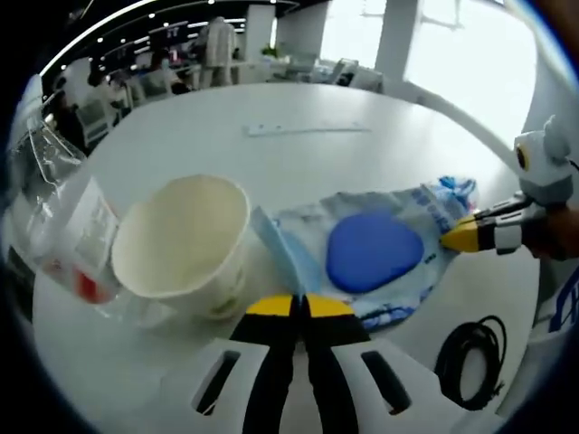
Question: Estimate the distance from the camera to the pouch seen at 362,258. Reply in plain English.
Answer: Maybe 0.150 meters.

Question: What's the camera's distance to the white power strip seen at 306,128? Reply in plain English.
Answer: About 0.352 meters from the camera.

Question: I want to know how far the worktop seen at 217,155 is from the camera. Reply in plain English.
Answer: The camera is 0.262 meters from the worktop seen at 217,155.

Question: Taking depth into account, what's the distance between the pouch seen at 362,258 and the worktop seen at 217,155? Reply in plain English.
Answer: Around 0.242 meters, point to point.

Question: Tell me the distance from the viewpoint to the point at 297,86. Reply in plain English.
Answer: Roughly 0.693 meters from the viewpoint.

